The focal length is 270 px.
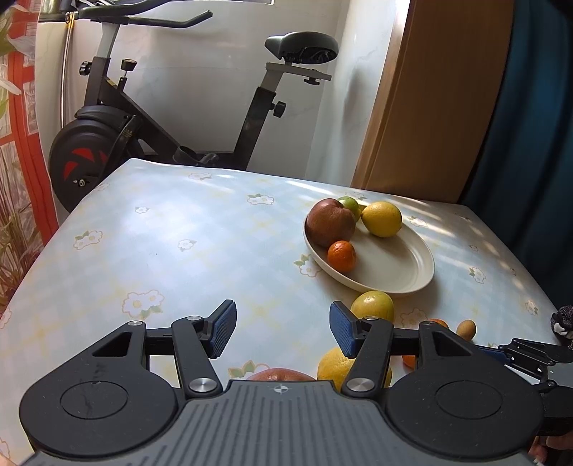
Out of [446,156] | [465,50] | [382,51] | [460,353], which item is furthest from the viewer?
[446,156]

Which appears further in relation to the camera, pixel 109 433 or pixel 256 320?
pixel 256 320

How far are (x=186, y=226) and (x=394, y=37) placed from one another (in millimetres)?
559

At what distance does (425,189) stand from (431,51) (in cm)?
35.0

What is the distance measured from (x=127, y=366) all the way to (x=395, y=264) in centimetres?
35.9

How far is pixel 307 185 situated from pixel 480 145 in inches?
19.47

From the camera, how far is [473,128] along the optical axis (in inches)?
19.71

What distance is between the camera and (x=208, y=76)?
0.897m

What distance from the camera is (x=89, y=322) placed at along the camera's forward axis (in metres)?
0.208

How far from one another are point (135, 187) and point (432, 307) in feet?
1.652

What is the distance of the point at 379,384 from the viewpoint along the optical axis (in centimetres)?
6.1

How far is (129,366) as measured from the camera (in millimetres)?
62

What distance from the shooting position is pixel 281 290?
0.294 meters

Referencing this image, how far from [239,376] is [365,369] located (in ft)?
0.560

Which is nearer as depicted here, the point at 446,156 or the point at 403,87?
the point at 403,87

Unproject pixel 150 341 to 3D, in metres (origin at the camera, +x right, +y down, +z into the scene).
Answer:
(-0.050, 0.037, 0.088)

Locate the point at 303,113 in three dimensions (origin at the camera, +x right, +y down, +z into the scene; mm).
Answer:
(86, -539, 1031)

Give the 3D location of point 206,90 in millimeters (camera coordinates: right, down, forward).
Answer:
(-308, -617, 935)

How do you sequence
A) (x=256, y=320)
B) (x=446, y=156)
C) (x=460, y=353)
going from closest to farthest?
(x=460, y=353) < (x=256, y=320) < (x=446, y=156)

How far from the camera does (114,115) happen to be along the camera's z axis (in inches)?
26.77

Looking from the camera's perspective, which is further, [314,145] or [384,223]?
[314,145]

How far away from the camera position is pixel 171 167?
1.636ft

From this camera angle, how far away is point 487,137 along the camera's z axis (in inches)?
20.32
